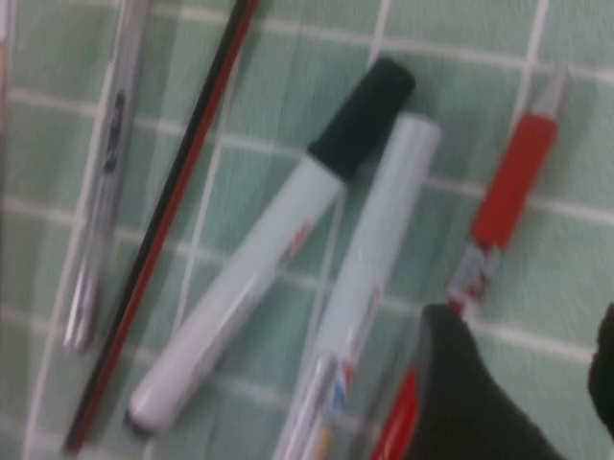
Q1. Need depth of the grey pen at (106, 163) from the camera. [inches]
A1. Roughly 8.4 inches from the viewpoint.

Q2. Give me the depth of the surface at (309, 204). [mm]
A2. Somewhere near 183 millimetres.

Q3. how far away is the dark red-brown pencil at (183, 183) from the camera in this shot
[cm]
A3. About 20.9 centimetres from the camera.

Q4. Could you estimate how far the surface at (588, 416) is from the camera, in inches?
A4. About 6.9 inches from the camera.

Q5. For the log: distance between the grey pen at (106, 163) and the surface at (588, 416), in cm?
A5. Close to 18.1 centimetres.

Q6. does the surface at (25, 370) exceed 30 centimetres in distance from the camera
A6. No.

